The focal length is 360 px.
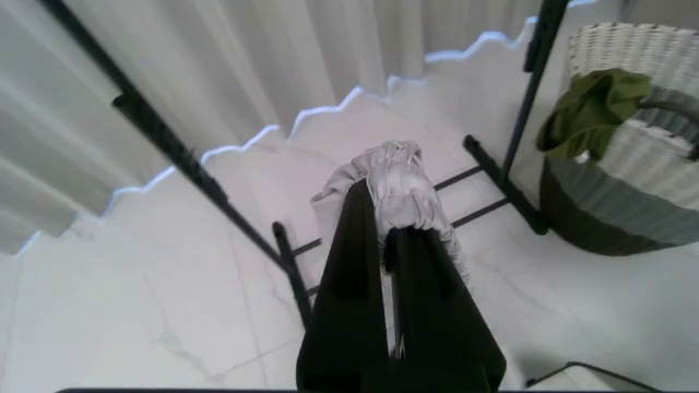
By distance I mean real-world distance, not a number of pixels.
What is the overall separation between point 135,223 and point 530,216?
1.349 metres

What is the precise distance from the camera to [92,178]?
1.284 m

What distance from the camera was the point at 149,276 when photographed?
46.40 inches

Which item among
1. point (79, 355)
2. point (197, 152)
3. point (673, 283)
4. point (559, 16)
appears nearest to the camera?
point (559, 16)

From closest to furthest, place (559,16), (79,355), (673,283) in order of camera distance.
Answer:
(559,16) → (673,283) → (79,355)

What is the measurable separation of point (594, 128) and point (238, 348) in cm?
101.0

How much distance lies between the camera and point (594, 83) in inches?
23.84

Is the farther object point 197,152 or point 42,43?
point 197,152

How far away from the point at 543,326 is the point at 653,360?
23.1 cm

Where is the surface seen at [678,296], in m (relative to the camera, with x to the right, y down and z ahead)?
(0.817, 0.249, 0.873)

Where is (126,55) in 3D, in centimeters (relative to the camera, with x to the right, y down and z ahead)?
(-64.8, -41.1, 101.7)

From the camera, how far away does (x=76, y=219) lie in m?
1.351

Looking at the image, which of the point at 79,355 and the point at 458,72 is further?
the point at 458,72

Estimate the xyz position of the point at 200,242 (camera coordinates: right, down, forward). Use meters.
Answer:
(-0.511, 0.160, 1.213)

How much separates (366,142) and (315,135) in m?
0.210

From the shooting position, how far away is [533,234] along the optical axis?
1.025 metres

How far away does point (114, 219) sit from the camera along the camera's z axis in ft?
4.371

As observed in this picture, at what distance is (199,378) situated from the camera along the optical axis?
38.63 inches

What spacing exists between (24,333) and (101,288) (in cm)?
26.5

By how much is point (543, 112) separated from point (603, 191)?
557mm

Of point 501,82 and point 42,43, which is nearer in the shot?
point 42,43

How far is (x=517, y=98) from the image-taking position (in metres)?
1.294

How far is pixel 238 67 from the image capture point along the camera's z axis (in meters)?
1.156
